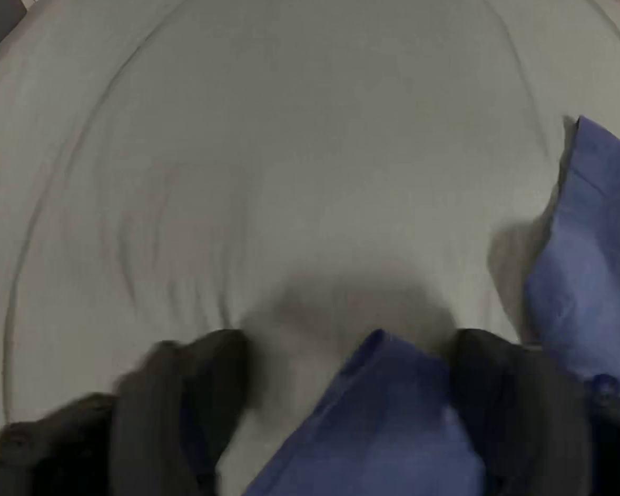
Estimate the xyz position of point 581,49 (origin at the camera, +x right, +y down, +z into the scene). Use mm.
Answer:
(235, -168, 144)

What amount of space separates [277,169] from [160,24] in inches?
7.29

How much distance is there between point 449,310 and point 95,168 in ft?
0.589

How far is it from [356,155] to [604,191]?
0.148 metres

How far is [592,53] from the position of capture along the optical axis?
14.2 centimetres

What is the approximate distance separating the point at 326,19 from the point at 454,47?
0.280ft

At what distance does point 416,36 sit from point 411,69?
3.7cm

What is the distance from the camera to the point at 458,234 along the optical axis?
107mm

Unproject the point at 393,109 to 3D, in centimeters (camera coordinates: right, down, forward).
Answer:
(3.9, -6.5, 12.7)

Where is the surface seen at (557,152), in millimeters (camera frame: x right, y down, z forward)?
(128, -46, 114)

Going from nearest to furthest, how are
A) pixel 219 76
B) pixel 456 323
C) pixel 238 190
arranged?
pixel 456 323
pixel 238 190
pixel 219 76

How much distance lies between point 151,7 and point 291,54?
0.180 meters

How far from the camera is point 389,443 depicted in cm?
9.3

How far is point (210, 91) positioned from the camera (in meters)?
0.140

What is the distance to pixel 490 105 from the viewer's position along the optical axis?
125mm

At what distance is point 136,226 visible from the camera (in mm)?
119

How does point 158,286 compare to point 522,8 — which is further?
point 522,8

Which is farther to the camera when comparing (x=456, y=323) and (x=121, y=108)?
(x=121, y=108)

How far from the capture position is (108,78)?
157 millimetres

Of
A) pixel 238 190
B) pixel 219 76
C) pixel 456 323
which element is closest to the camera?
pixel 456 323

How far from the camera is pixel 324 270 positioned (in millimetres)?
107

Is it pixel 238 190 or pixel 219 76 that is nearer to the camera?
pixel 238 190

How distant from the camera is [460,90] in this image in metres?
0.129
